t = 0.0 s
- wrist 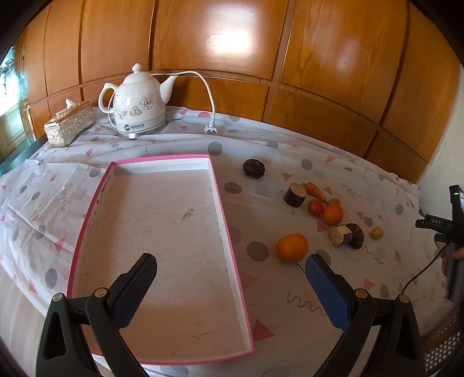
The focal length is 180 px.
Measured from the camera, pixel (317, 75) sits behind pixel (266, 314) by 0.19 metres.
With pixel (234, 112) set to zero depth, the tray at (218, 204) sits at -0.25 metres.
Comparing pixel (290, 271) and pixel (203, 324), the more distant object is pixel (290, 271).
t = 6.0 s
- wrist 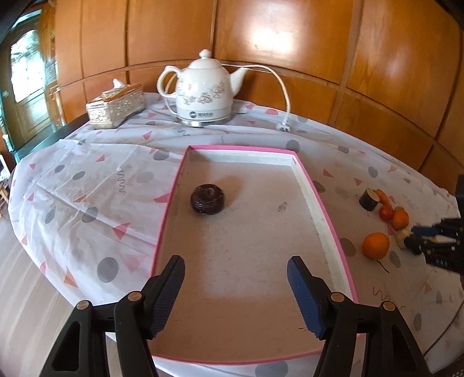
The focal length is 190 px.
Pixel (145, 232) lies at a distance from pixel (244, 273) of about 0.13 metres.
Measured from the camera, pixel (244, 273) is 0.18 metres away.
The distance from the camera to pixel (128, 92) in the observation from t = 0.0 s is 0.32 metres.
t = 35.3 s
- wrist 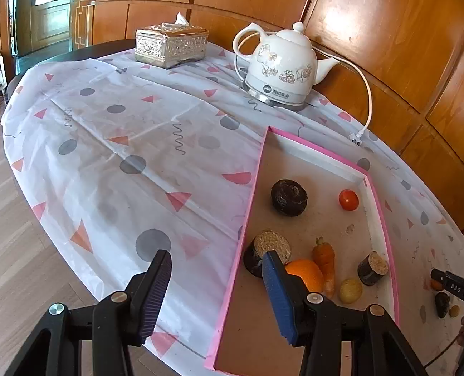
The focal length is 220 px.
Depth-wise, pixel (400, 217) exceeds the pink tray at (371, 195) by 0.05 metres.
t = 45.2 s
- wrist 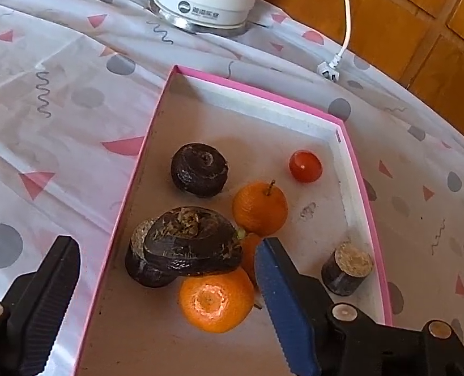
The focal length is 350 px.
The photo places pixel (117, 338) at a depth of 0.17 metres.
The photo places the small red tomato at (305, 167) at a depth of 0.30 metres.
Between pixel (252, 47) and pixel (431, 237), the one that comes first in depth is pixel (431, 237).
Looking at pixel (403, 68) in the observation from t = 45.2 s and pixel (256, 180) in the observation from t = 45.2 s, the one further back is pixel (403, 68) in the observation from t = 45.2 s.
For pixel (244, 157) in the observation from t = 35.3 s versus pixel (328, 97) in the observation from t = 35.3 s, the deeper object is pixel (328, 97) in the observation from t = 35.3 s.
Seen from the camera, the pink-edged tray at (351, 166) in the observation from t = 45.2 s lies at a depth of 0.32 metres.
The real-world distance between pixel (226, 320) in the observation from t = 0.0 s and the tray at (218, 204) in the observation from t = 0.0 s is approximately 0.15 metres.
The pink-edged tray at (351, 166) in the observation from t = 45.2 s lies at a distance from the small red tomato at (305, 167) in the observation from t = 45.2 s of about 0.05 metres.
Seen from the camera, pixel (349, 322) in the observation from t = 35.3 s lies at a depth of 0.06 metres.
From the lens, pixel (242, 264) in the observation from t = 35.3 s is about 0.19 metres away.
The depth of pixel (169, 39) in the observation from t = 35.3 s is 0.41 metres.
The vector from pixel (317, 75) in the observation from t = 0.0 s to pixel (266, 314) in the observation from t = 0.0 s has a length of 0.55 metres.
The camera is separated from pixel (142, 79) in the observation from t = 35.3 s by 0.39 metres.
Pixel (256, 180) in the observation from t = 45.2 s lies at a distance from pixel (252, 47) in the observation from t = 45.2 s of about 0.26 metres.
